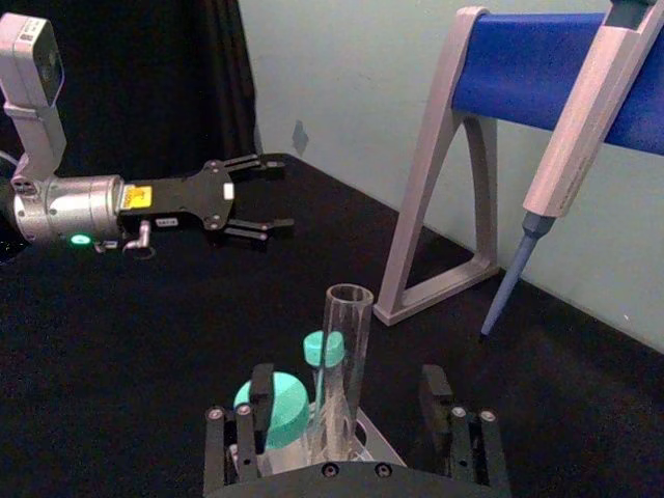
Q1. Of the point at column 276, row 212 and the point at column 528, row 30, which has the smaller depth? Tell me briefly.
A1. Closer: the point at column 528, row 30

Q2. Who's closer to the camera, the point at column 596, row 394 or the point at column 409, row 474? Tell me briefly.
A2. Going with the point at column 409, row 474.

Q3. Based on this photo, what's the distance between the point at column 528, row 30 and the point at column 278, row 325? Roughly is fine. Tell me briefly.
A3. approx 13 inches

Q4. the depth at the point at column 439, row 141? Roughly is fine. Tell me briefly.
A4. Somewhere near 13 inches.

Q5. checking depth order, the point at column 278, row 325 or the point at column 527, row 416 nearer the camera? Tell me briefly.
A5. The point at column 527, row 416, it seems.

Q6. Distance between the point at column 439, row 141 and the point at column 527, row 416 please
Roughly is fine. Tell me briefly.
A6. About 9 inches.

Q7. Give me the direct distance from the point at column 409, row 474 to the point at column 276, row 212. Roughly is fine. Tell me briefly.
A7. Straight line: 22 inches.

